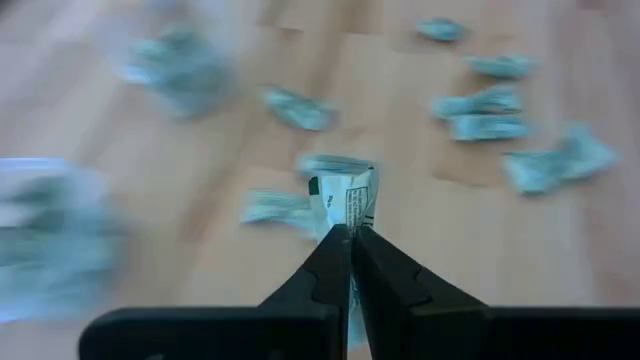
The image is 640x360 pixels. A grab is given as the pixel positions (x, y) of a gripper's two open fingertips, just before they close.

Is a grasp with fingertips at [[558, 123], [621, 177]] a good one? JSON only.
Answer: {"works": true}

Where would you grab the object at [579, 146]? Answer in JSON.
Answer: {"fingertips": [[545, 112], [616, 204]]}

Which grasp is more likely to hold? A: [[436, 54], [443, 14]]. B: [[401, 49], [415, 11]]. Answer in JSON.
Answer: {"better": "A", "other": "misses"}

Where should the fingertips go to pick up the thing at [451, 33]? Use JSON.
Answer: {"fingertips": [[440, 57], [443, 12]]}

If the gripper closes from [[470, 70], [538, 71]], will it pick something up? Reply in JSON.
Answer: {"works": false, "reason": "slips"}

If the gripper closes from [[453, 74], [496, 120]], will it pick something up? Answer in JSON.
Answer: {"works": false, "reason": "misses"}

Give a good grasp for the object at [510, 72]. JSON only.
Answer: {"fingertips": [[498, 54], [507, 87]]}

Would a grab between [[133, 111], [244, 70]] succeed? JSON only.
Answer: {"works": true}

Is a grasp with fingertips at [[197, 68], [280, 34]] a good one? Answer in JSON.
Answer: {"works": false, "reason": "finger_hits_object"}

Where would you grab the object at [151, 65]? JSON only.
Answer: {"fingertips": [[136, 99], [224, 59]]}

